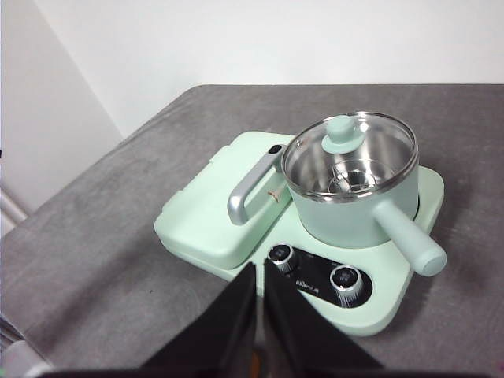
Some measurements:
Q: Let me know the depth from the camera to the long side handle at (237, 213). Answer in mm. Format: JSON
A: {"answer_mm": 457}
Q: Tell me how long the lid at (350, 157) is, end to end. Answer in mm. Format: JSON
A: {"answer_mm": 151}
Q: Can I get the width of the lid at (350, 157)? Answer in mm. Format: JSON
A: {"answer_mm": 94}
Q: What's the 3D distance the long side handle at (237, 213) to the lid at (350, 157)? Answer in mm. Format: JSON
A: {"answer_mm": 158}
